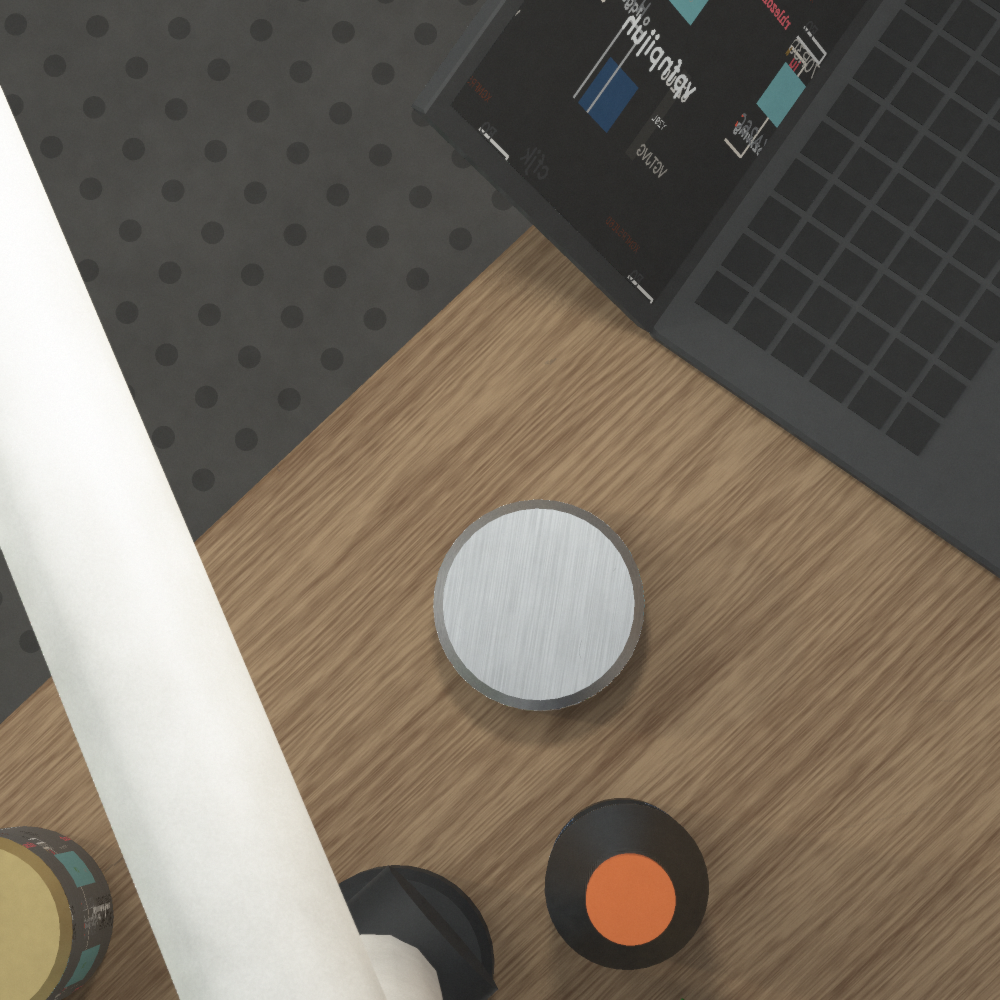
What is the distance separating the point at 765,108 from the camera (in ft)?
4.08

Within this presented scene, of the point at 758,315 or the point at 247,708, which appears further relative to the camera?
the point at 758,315

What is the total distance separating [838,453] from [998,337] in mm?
81

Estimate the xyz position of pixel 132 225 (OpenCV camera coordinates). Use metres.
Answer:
(-0.245, -0.183, 2.033)

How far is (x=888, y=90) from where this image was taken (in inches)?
49.65

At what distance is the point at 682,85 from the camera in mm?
1201

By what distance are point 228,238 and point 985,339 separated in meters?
0.87

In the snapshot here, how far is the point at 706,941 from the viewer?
4.096 feet

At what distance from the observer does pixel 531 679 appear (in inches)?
48.19

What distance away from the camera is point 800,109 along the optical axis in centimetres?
126.0

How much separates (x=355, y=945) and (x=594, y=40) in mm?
503

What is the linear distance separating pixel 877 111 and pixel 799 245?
6.5 cm

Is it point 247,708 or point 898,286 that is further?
point 898,286

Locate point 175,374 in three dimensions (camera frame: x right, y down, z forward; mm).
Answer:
(-215, -83, 2024)

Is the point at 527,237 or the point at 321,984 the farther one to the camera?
the point at 527,237

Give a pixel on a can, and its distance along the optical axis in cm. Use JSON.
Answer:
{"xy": [538, 605], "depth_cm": 122.6}

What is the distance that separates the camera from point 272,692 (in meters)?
1.26

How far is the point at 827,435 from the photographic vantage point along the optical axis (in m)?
1.25
